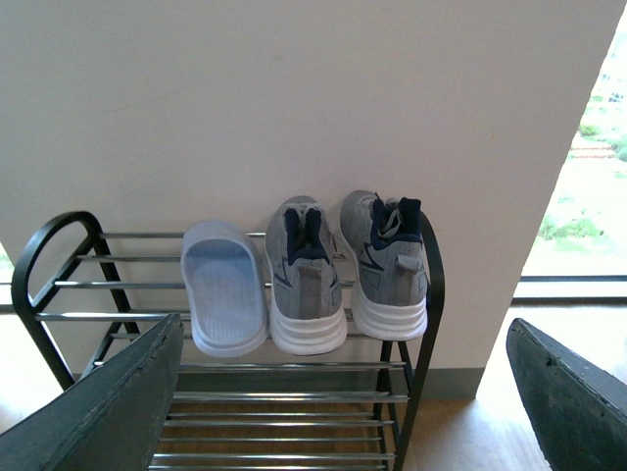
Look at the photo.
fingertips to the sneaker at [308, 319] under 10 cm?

No

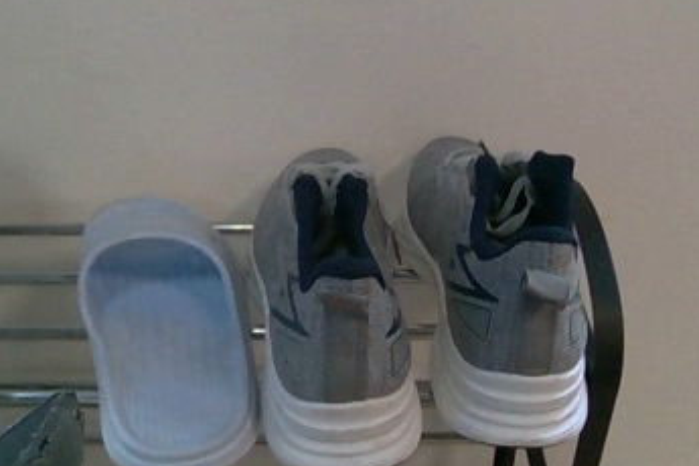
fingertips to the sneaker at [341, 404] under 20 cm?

No

